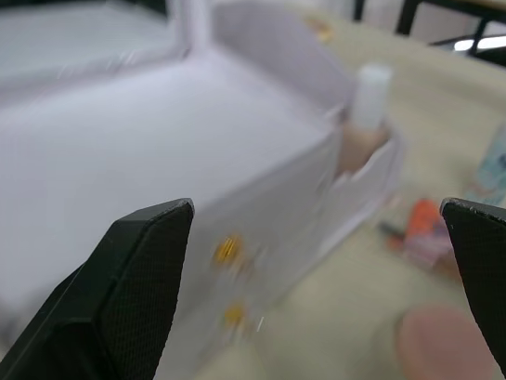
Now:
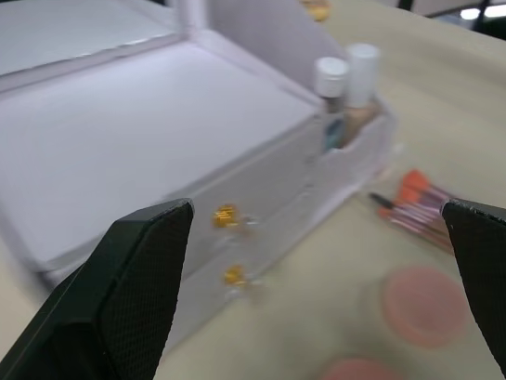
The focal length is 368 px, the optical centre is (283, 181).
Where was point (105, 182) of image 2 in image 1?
[93, 211]
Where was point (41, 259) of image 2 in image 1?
[9, 303]
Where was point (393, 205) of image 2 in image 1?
[404, 237]
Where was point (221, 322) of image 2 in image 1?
[218, 367]
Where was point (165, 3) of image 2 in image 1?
[168, 18]
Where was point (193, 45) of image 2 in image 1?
[196, 64]
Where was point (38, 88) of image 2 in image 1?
[26, 104]
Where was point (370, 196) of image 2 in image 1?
[380, 226]
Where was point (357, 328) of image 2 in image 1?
[370, 375]
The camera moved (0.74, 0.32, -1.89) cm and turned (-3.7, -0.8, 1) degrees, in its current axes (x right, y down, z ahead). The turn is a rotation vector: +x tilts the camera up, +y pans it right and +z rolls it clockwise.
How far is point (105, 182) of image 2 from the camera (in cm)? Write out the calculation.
Match in image 1: (93, 211)
Lens distortion: small
With the camera's turn undone = (93, 211) rotated by (3.7, 0.8, -1) degrees = (100, 190)
Shift in y = 190 - 182 = 8 px, too small to triangulate
Depth ≈ 15.5 cm
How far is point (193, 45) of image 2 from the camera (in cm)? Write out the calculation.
Match in image 1: (196, 64)
Lens distortion: small
With the camera's turn undone = (196, 64) rotated by (3.7, 0.8, -1) degrees = (197, 39)
Shift in y = 39 - 45 = -6 px, too small to triangulate
Depth ≈ 25.7 cm
